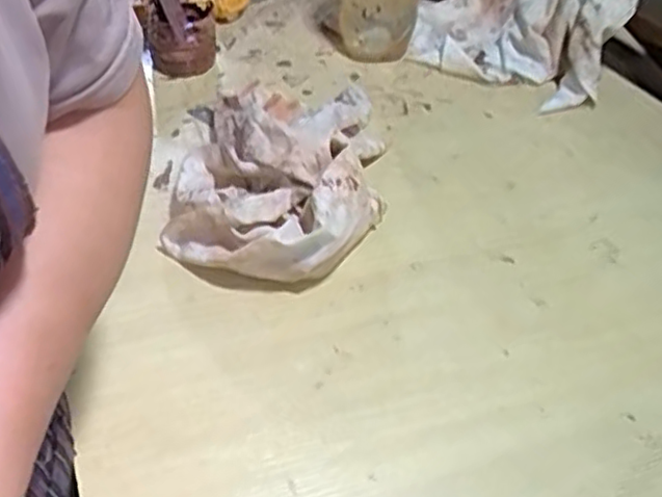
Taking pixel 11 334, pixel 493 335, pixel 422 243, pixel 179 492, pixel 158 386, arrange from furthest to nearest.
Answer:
pixel 422 243 → pixel 493 335 → pixel 158 386 → pixel 179 492 → pixel 11 334

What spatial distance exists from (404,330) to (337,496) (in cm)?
13.4

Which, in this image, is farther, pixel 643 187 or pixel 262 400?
pixel 643 187

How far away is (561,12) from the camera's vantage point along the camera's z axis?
0.701 metres

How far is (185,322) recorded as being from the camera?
474 mm

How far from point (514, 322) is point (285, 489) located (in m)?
0.201

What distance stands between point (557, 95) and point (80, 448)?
1.713ft

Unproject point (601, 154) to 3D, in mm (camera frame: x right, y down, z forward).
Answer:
(220, -73, 635)

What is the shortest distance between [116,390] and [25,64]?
0.799 ft

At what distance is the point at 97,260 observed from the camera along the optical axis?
293 millimetres

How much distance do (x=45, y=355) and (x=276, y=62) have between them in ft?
1.649

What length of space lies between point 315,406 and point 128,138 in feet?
0.679

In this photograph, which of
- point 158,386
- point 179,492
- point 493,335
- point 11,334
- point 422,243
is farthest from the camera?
point 422,243

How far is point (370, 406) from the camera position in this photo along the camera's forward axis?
17.11 inches

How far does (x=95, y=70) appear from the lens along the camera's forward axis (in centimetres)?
28.8

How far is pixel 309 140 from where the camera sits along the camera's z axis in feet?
1.724

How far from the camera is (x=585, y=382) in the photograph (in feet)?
1.525

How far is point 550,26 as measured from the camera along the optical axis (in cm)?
71.3

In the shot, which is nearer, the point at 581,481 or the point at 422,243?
the point at 581,481

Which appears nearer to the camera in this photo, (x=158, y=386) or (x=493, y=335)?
(x=158, y=386)

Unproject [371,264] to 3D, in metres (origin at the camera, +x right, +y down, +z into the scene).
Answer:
(0.028, 0.014, 0.532)

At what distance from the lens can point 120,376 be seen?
16.97 inches

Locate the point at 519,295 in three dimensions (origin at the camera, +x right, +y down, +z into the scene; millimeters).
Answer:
(128, 36, 508)
